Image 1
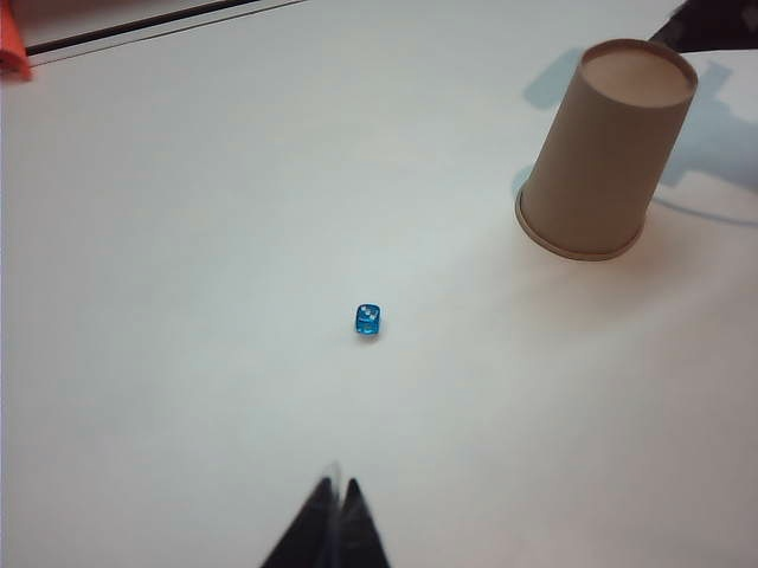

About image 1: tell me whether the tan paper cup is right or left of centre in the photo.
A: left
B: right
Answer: B
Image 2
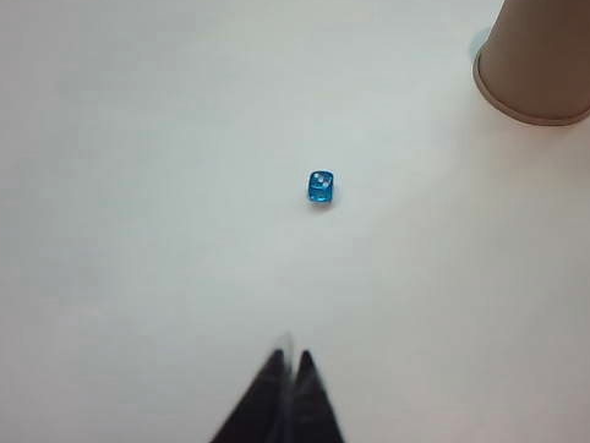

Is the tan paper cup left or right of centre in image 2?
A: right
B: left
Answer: A
